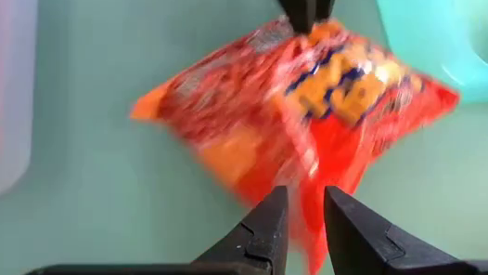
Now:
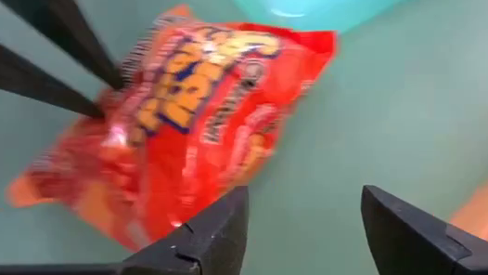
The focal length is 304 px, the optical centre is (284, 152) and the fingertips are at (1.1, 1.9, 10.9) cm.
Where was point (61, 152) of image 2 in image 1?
[204, 85]
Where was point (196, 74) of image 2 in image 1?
[364, 83]
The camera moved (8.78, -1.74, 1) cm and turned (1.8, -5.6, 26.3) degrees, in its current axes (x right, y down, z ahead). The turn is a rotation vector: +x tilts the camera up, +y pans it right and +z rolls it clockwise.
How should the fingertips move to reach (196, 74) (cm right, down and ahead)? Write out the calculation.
Match in image 1: (364, 83)
Lens distortion: small
Without the rotation = (364, 83) rotated by (-1.8, 5.6, -26.3) degrees = (357, 56)
Parallax in x = 357 - 196 = 161 px
Pixels from centre = 357 - 284 = 73 px
Depth = (focal length · move right - pixels from centre · move ahead) / parallax = (304 · 8.78 - 73 · 1) / 161 = (2669.12 - 73) / 161 = 2596.12 / 161 = 16.1 cm
Right of the camera = (x - centre x) · depth / focal length = (196 - 284) · 16.1 / 304 = -4.7 cm
Down from the camera = (y - centre y) · depth / focal length = (74 - 152) · 16.1 / 304 = -4.1 cm
From the fingertips = (right, down, depth) - fingertips = (-4.7, -4.1, 16.1) - (1.1, 1.9, 10.9) = (-5.8, -6.0, 5.2) cm
Would closing now pinch that exact spot? no
